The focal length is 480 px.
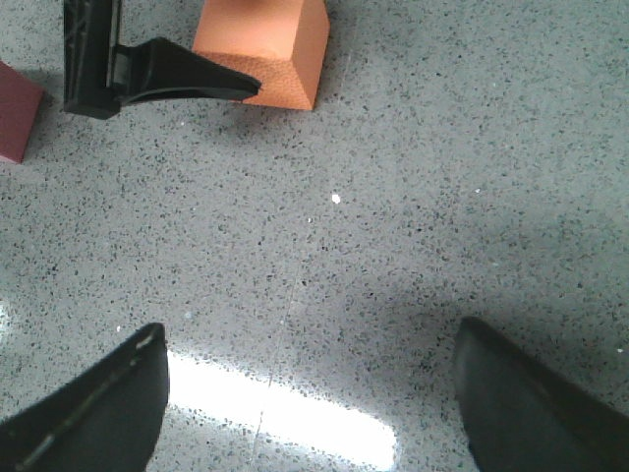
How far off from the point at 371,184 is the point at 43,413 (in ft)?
0.80

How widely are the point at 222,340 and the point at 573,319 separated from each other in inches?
7.75

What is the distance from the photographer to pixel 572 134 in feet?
0.93

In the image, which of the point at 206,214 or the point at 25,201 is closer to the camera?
the point at 206,214

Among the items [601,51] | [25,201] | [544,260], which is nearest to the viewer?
[544,260]

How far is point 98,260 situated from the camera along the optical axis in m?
0.32

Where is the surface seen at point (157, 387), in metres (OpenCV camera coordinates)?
(-0.034, 0.036, 0.107)

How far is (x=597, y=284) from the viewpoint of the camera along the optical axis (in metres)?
0.26

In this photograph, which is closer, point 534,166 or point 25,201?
point 534,166

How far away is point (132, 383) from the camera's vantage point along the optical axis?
9.3cm

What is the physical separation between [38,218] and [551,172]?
0.34 meters

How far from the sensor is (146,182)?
0.33m

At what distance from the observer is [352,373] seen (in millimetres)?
275

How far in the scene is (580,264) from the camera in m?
0.27

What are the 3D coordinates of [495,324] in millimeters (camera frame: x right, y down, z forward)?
(101, 55, 266)

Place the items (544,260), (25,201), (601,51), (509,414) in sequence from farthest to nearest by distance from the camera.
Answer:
(25,201), (601,51), (544,260), (509,414)

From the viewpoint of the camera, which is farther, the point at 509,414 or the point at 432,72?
the point at 432,72

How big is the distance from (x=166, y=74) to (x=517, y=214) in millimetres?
202

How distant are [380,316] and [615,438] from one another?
0.21m

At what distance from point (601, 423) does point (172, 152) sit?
0.30 metres

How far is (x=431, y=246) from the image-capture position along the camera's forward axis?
11.12 inches

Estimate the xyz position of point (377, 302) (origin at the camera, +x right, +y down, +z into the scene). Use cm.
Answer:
(3.9, 4.5, 28.1)

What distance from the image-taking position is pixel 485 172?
0.941ft
